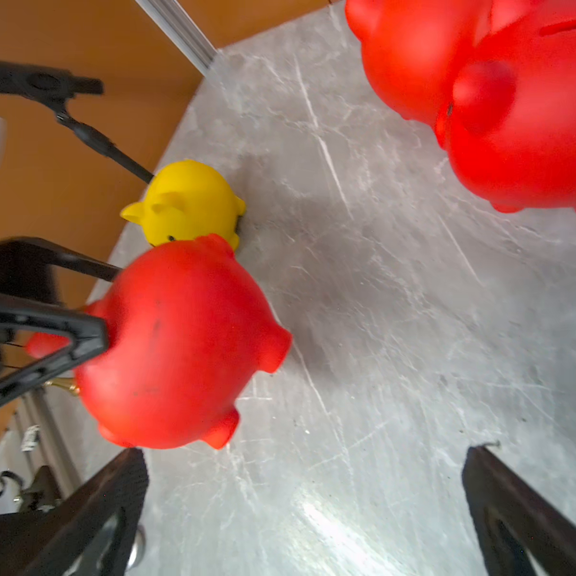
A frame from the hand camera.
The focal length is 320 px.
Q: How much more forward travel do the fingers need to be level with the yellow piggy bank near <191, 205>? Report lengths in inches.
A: Something like 11 in.
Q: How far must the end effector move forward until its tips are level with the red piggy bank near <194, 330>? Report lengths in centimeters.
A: I'd say 7 cm.
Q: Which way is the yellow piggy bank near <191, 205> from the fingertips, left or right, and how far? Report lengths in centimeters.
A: About 12 cm left, I think.
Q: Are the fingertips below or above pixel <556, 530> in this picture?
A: In the picture, the fingertips are above pixel <556, 530>.
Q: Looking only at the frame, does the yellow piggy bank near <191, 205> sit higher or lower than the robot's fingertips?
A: The yellow piggy bank near <191, 205> is higher in the frame.
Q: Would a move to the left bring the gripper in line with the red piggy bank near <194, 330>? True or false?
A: true
